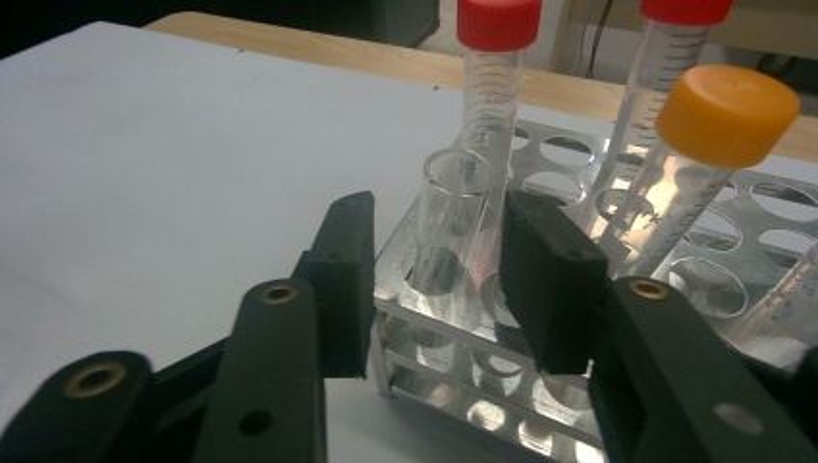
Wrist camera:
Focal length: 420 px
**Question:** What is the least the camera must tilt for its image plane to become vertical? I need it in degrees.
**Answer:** 47°

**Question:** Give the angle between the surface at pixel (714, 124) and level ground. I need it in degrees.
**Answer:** 68°

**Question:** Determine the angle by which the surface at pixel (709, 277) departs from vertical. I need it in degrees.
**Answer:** 88°

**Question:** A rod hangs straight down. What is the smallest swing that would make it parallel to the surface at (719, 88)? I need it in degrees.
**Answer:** 84°

